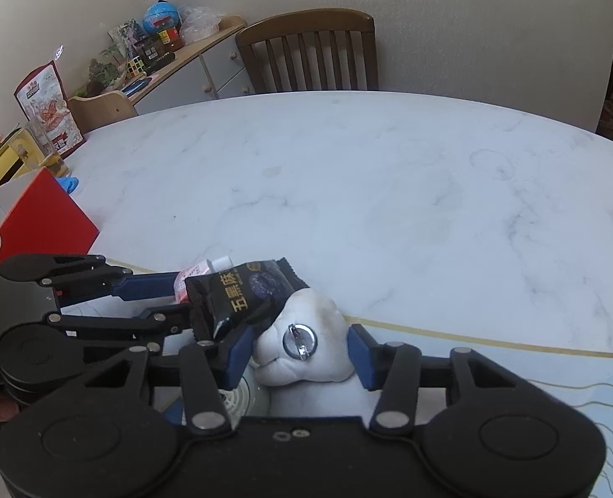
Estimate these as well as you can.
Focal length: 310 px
please estimate depth for point (x=516, y=429)
(in mm) Just the number.
45
Depth estimate for point (x=473, y=253), please. (in mm) Just the number.
195
Check whether the distance from the camera to point (x=166, y=28) is below 300 mm. Yes or no?
no
Work out how much farther point (x=268, y=145) lies from the camera than point (x=320, y=197) does. (in mm) Just the number.
68
Tell me whether point (x=251, y=247) is closer to the camera than point (x=225, y=66). Yes or no?
yes
